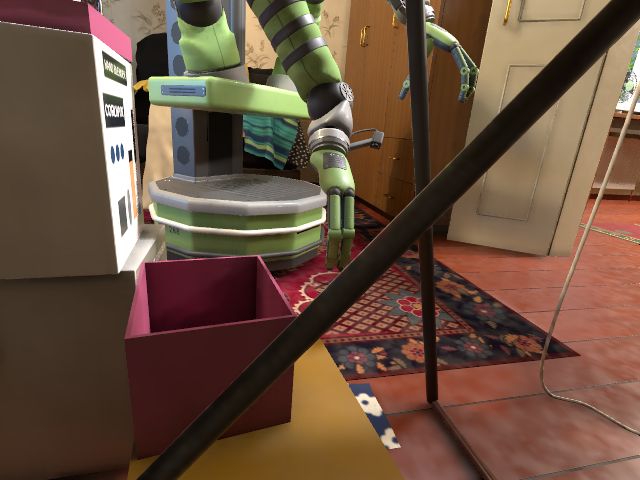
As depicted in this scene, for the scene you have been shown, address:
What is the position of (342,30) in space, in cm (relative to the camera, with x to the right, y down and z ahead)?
(16.5, -153.3, 254.9)

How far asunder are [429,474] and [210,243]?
2.577 feet

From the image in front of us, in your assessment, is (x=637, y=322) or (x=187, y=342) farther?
(x=637, y=322)

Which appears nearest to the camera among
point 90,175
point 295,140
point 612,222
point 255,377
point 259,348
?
point 255,377

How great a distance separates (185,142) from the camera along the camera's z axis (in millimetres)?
1210

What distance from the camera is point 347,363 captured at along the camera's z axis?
74.2cm

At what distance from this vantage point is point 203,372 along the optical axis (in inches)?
10.38

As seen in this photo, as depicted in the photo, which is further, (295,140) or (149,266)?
(295,140)

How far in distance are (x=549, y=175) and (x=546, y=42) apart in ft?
1.697

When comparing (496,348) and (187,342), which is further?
(496,348)

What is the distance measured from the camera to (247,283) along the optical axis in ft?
1.332

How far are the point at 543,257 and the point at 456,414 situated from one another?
1231mm

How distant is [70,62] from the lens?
1.054ft

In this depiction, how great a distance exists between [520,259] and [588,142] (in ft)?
1.819

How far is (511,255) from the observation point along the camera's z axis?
156.2cm

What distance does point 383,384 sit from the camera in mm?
691

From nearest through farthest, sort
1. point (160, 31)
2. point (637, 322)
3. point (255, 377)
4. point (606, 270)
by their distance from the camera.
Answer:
1. point (255, 377)
2. point (637, 322)
3. point (606, 270)
4. point (160, 31)

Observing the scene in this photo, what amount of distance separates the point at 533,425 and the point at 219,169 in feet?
3.884

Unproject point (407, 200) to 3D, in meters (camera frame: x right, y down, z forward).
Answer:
(0.426, -0.192, 1.697)

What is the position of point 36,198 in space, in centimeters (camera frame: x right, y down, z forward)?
(-28.2, -4.1, 34.6)

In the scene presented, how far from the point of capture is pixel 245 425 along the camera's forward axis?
294 millimetres

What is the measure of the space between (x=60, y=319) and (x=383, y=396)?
53.3 cm

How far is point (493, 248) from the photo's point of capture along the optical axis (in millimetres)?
1645
